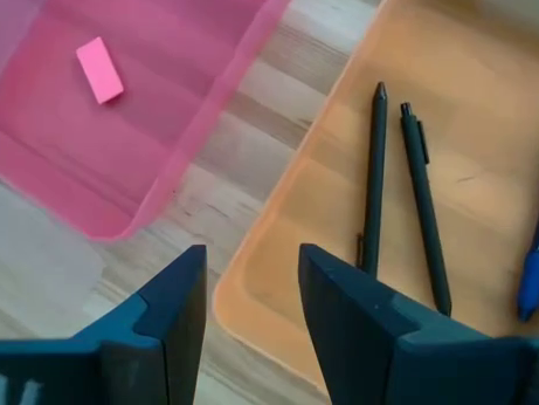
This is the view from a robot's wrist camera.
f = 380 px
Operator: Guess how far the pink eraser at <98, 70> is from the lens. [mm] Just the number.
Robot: 283
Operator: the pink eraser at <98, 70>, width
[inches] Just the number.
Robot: 0.9
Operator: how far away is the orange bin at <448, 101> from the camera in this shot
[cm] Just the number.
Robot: 25.9
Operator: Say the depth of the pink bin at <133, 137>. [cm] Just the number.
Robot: 28.5
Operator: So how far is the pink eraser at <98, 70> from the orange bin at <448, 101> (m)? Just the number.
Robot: 0.250
